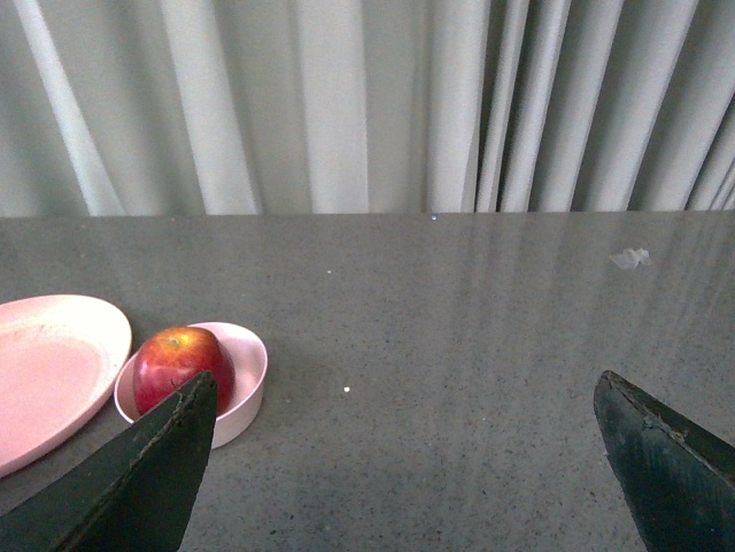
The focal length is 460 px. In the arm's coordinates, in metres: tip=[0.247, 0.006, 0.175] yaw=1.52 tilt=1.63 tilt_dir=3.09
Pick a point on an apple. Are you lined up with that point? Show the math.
Apple: pixel (178, 363)
Where the gripper would land if lowered straight down: below the image
Error right in the image ≈ -0.154 m
Error up in the image ≈ 0.198 m
Image right, in the arm's axes = (cos(yaw), sin(yaw)) = (cos(1.52), sin(1.52)) = (0.051, 0.999)
Image up, in the arm's axes = (-sin(yaw), cos(yaw)) = (-0.999, 0.051)
Move = error right × image right + error up × image up = -0.154 × (0.051, 0.999) + 0.198 × (-0.999, 0.051) = (-0.206, -0.144) m
New position = tip + move = (0.247, 0.006) + (-0.206, -0.144) = (0.041, -0.138) m
Distance to move = √((-0.206)² + (-0.144)²) = 0.251 m
Lined up (within 0.02 m)? 0.251 ≥ 0.02, so no
